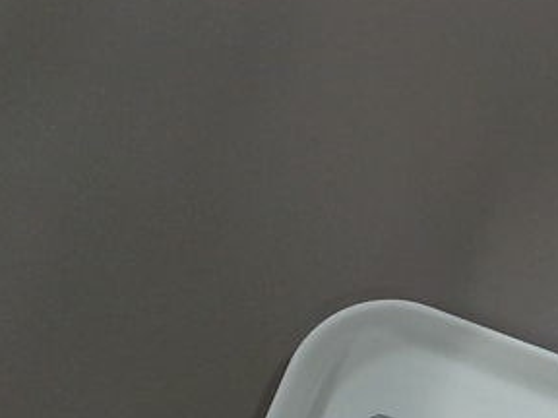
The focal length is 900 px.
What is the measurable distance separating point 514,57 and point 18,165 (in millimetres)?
188

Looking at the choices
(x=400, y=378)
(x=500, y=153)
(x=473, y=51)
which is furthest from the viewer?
(x=473, y=51)

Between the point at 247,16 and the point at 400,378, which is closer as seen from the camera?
the point at 400,378

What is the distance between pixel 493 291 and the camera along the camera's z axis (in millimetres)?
303

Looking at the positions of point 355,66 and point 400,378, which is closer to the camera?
point 400,378

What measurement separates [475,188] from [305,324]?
3.14 inches

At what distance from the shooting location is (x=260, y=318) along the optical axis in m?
0.30

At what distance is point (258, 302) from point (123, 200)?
62mm

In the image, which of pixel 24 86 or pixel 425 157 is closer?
pixel 425 157

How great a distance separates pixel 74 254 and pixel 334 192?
3.63 inches

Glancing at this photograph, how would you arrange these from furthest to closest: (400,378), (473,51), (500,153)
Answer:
(473,51), (500,153), (400,378)

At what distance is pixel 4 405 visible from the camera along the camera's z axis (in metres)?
0.30

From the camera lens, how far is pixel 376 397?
0.29 metres

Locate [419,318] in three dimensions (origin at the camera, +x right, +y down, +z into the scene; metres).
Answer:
(0.046, 0.036, 0.293)

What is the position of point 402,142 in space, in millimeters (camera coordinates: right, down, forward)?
(45, -25, 332)

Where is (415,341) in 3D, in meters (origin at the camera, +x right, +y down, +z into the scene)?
(0.045, 0.044, 0.294)

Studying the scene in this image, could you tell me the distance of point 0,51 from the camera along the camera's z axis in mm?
360

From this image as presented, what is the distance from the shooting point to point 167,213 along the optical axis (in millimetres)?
325

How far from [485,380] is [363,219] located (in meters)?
0.07

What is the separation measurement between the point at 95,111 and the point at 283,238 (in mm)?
87

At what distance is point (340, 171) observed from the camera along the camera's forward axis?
328 millimetres

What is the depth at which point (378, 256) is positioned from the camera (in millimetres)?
312

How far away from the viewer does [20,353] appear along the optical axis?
304 millimetres
